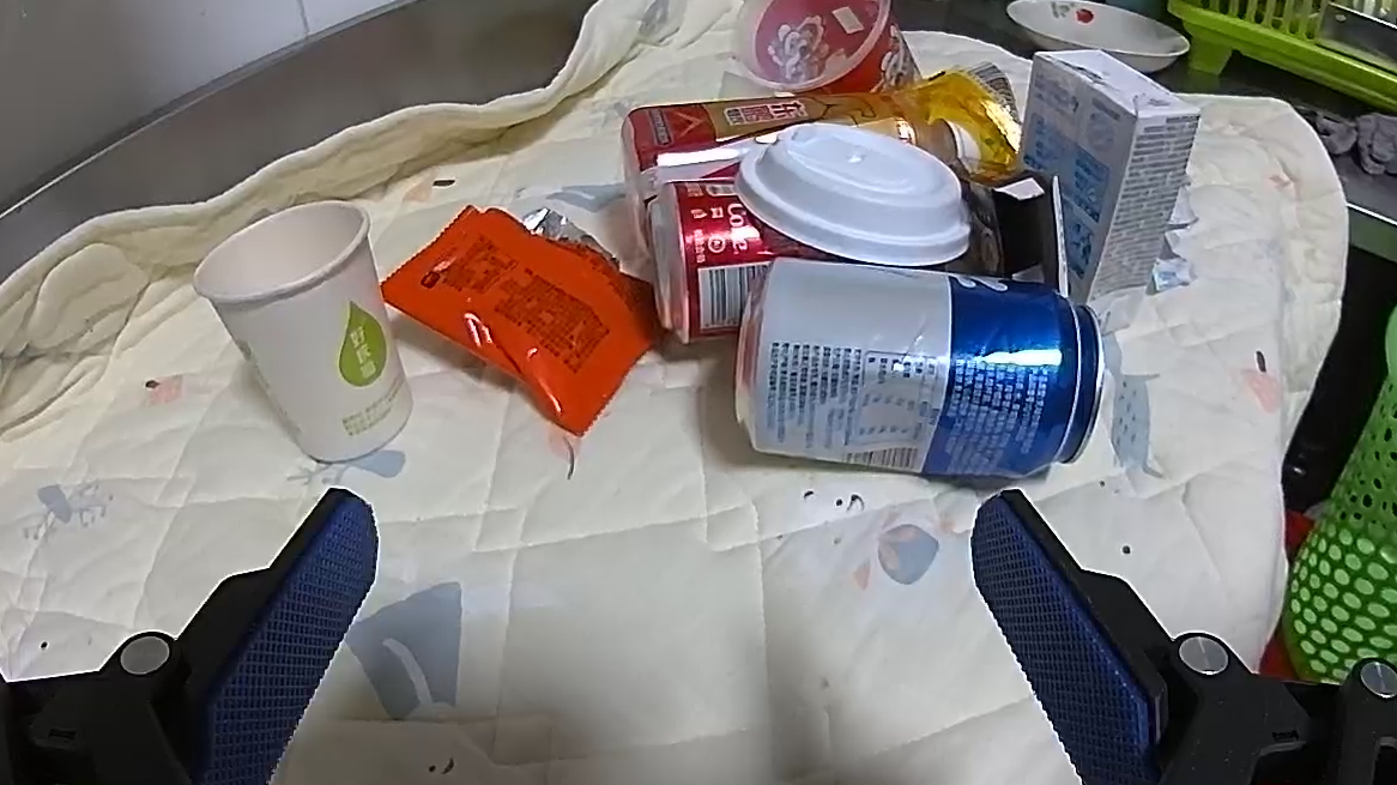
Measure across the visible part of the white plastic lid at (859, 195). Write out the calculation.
True size ≈ 8.7 cm
Endpoints: (737, 172), (969, 216)
Size in pixels = √((969 - 737)² + (216 - 172)²) = 236 px
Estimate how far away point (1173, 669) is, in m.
0.061
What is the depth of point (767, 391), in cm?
21.3
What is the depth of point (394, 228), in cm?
41.0
